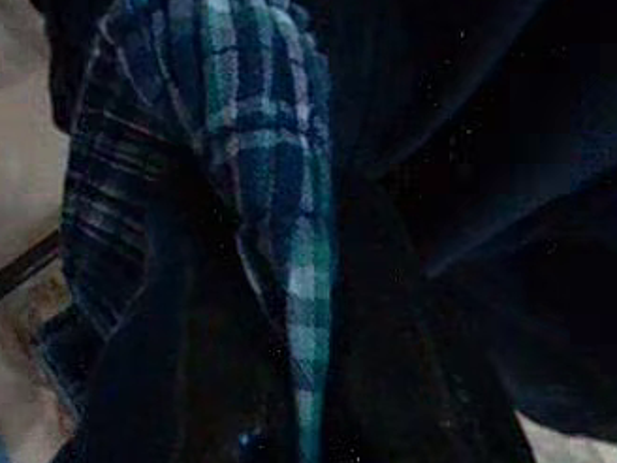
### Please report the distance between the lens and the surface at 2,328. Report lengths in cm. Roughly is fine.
77

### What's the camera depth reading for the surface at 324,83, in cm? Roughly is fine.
8

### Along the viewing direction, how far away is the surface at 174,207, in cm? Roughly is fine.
8

